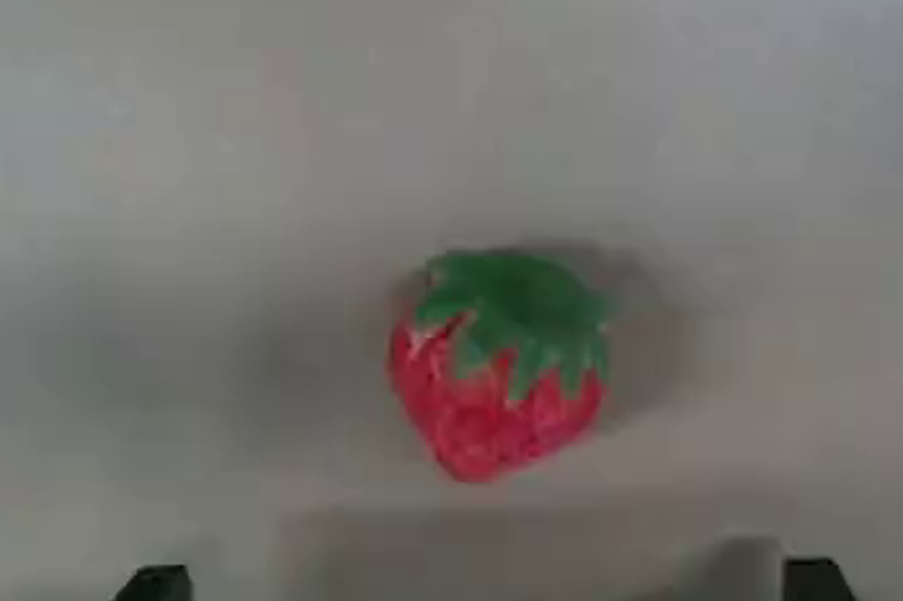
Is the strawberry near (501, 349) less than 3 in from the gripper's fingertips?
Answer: yes
